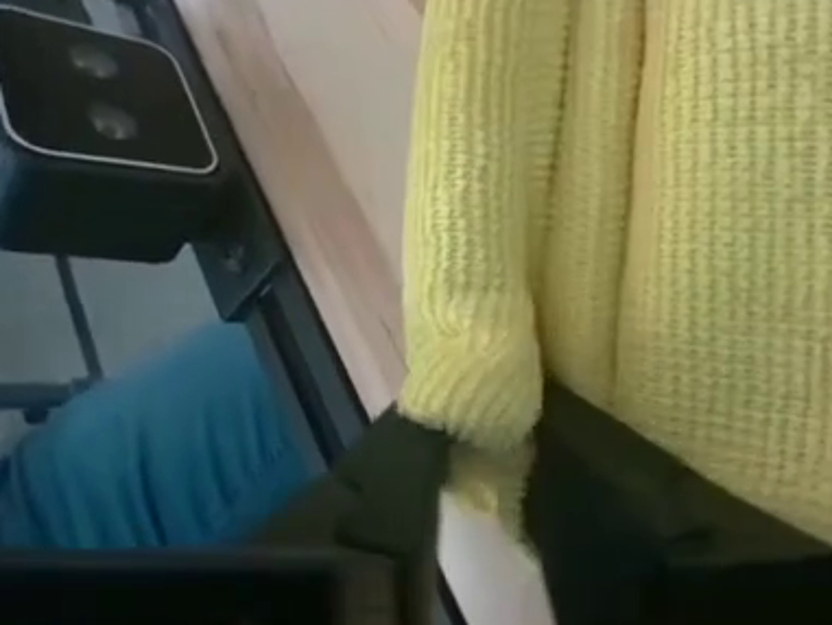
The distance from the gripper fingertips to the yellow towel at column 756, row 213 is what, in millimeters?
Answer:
Roughly 47 millimeters
